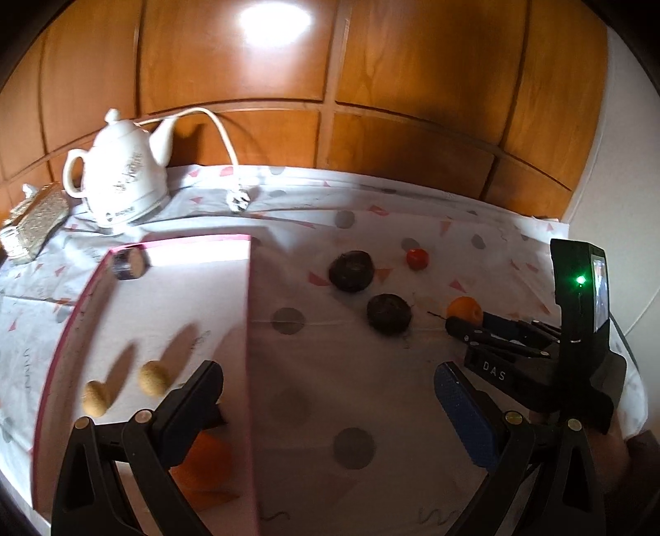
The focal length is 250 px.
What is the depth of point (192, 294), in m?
0.221
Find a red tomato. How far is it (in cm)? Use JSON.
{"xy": [416, 257], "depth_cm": 29.8}
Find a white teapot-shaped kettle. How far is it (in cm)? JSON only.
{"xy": [124, 175], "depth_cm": 24.9}
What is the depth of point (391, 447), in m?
0.148
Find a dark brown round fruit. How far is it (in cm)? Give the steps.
Location: (351, 270)
Opposite edges: (329, 279), (373, 265)
Size in pixels = sqrt((373 - 329)^2 + (279 - 265)^2) = 46 px
Physical size: about 4.7 cm
Depth = focal length * physical size / size in pixels = 250 * 4.7 / 46 = 25.5 cm
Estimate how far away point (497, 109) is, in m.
0.341
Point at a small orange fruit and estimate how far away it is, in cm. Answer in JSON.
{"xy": [464, 308], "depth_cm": 21.5}
